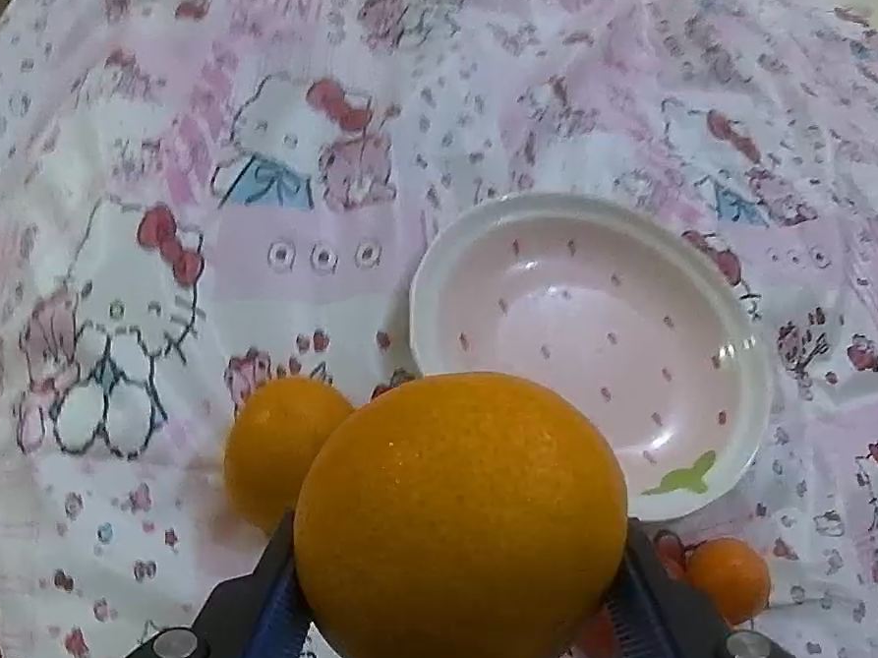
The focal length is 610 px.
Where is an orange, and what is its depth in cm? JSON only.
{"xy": [458, 530], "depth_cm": 8.6}
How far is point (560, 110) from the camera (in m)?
0.409
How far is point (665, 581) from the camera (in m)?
0.087
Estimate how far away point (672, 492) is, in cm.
26.5
